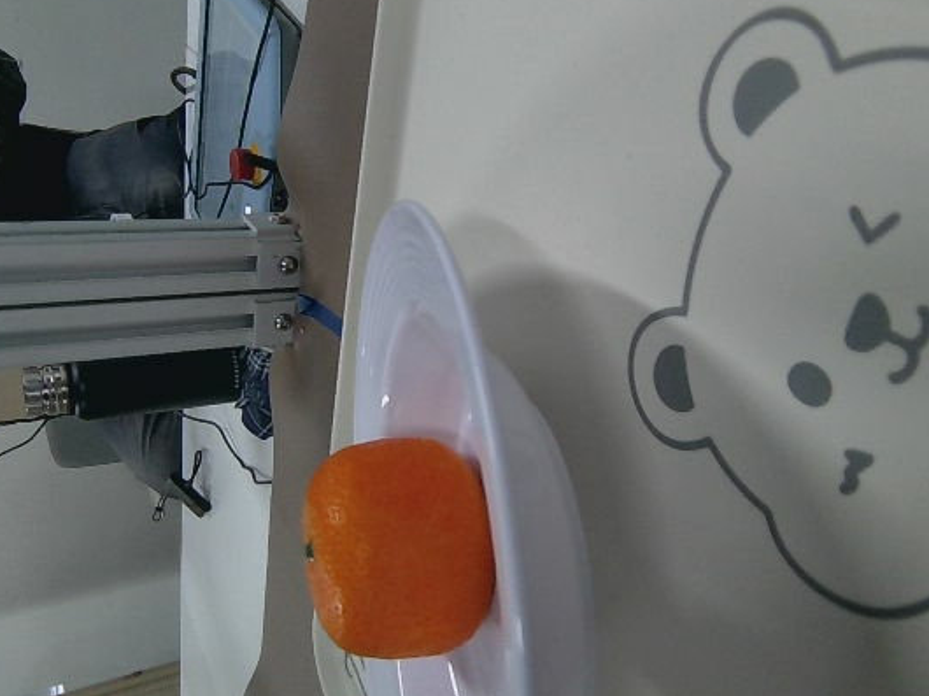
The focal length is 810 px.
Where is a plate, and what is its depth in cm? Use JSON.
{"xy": [428, 381], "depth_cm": 27.1}
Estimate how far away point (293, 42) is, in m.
0.674
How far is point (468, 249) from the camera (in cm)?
28.3
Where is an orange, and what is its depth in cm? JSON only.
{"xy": [393, 518], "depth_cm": 20.5}
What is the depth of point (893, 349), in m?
0.154
